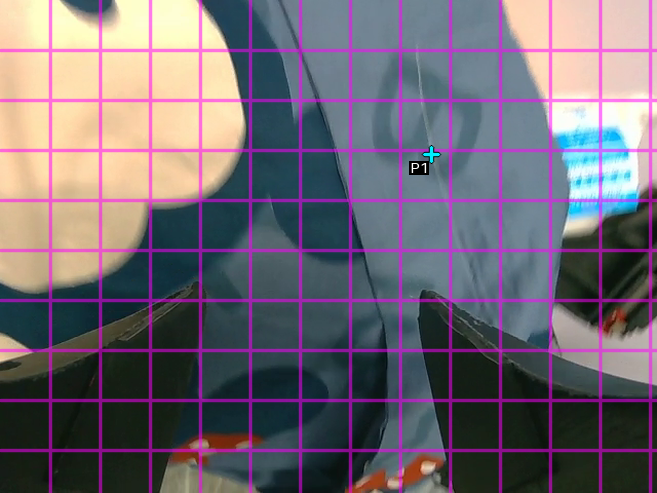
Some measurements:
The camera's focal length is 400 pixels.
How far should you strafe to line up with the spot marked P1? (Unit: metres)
right by 0.054
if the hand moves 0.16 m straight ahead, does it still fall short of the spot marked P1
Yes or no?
no
